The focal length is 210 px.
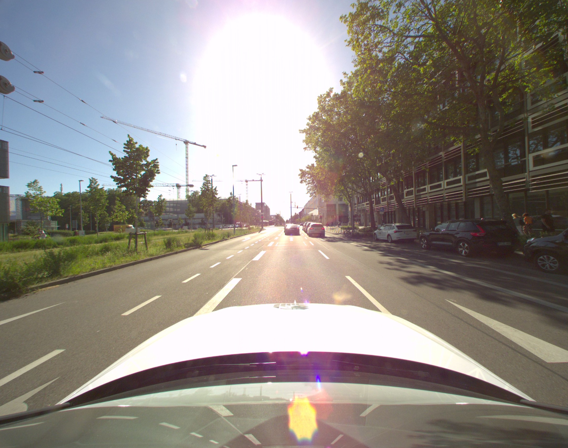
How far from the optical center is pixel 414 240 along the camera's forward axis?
15.8 m

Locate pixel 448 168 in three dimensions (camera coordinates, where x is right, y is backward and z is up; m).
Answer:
(17.27, -22.92, 5.80)

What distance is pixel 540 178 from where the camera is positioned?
47.2 feet

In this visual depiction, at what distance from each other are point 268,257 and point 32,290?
706 centimetres

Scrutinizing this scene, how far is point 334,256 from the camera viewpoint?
969 centimetres

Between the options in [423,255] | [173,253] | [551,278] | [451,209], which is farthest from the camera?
[451,209]

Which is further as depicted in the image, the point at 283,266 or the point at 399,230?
the point at 399,230

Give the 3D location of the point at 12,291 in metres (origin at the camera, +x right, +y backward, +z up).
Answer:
(-5.92, -4.56, -1.47)

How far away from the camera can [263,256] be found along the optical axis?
10127mm

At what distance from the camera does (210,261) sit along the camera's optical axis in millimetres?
8737

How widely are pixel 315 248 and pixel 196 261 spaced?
268 inches

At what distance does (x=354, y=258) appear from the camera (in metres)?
9.18

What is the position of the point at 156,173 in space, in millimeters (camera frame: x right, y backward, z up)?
(-6624, -10722, 2441)

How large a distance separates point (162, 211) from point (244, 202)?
45.3 ft

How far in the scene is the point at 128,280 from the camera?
5.90 m

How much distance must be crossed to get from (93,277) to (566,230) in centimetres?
1314

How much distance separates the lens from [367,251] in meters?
11.3

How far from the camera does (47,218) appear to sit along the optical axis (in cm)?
2843

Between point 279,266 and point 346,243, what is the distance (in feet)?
31.8

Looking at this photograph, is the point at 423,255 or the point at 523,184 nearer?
the point at 423,255

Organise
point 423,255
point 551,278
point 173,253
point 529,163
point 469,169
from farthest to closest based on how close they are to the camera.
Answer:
1. point 469,169
2. point 529,163
3. point 173,253
4. point 423,255
5. point 551,278

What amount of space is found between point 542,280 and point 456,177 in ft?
61.4

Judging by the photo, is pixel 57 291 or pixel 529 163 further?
pixel 529 163
